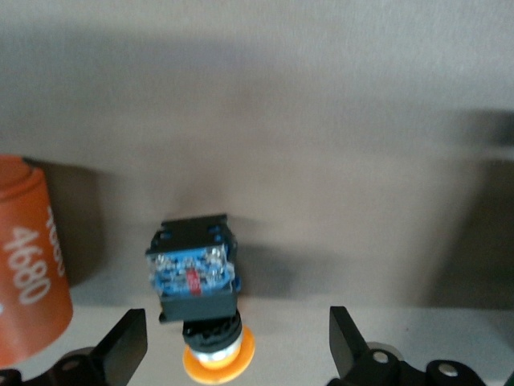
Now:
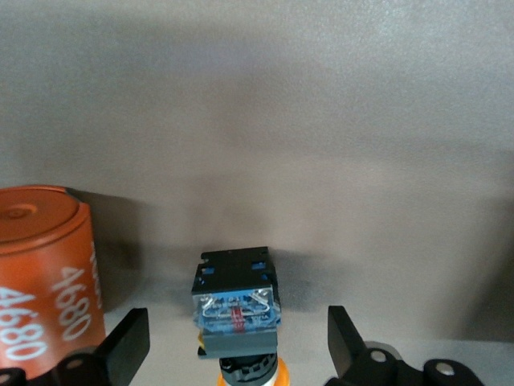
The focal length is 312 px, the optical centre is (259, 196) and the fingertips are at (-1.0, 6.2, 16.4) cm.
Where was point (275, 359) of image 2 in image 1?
[238, 325]
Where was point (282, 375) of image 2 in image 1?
[248, 342]
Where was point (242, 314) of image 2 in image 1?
[197, 275]
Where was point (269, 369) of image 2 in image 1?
[231, 333]
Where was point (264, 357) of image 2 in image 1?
[225, 321]
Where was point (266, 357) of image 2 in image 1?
[227, 322]
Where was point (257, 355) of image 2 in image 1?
[217, 319]
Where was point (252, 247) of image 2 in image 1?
[211, 215]
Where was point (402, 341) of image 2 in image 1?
[370, 312]
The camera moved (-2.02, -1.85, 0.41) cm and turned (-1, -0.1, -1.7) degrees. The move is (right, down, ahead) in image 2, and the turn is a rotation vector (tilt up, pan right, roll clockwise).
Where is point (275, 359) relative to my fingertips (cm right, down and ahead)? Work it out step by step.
Same point in image 1: (238, 325)
Lens distortion: small
With the camera's turn undone = (238, 325) rotated by (1, 0.1, 1.7) degrees = (235, 318)
Shift in y = 318 - 359 = -41 px
Pixels from centre = 318 - 196 = 122 px
Depth = (focal length * move down - pixels from centre * move ahead) / shift = (312 * (-1.85) - 122 * 0.41) / (-41) = (-577.2 - 50.02) / (-41) = -627.22 / (-41) = 15.3 cm
Right of the camera = (x - centre x) * depth / focal length = (275 - 259) * 15.3 / 312 = 0.8 cm
Down from the camera = (y - centre y) * depth / focal length = (359 - 196) * 15.3 / 312 = 8.0 cm
From the fingertips = (right, down, depth) - fingertips = (0.8, 8.0, 15.3) - (-1.0, 6.2, 16.4) = (1.8, 1.8, -1.1) cm
Is that point where the fingertips would close? maybe
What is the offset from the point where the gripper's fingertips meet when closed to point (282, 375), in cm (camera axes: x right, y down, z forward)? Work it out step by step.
Same point in image 1: (248, 342)
Lens distortion: small
With the camera's turn undone = (248, 342) rotated by (1, 0.1, 1.7) degrees = (244, 335)
Shift in y = 335 - 375 = -40 px
Pixels from centre = 335 - 196 = 139 px
Depth = (focal length * move down - pixels from centre * move ahead) / shift = (312 * (-1.85) - 139 * 0.41) / (-40) = (-577.2 - 56.99) / (-40) = -634.19 / (-40) = 15.9 cm
Right of the camera = (x - centre x) * depth / focal length = (282 - 259) * 15.9 / 312 = 1.2 cm
Down from the camera = (y - centre y) * depth / focal length = (375 - 196) * 15.9 / 312 = 9.1 cm
From the fingertips = (right, down, depth) - fingertips = (1.2, 9.1, 15.9) - (-1.0, 6.2, 16.4) = (2.2, 2.9, -0.5) cm
Is that point where the fingertips would close? no
